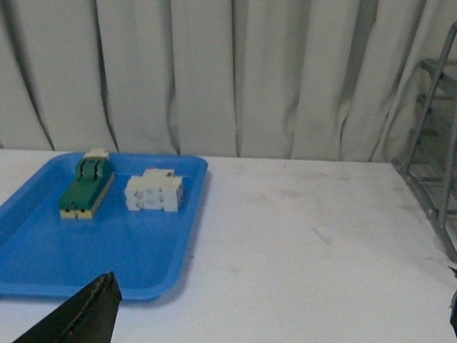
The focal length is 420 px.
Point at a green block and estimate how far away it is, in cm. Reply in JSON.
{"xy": [86, 189], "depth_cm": 60.4}
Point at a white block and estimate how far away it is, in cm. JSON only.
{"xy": [155, 191], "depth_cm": 58.9}
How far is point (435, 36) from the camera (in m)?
0.614
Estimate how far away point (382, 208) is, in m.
0.615
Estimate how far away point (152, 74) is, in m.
0.662
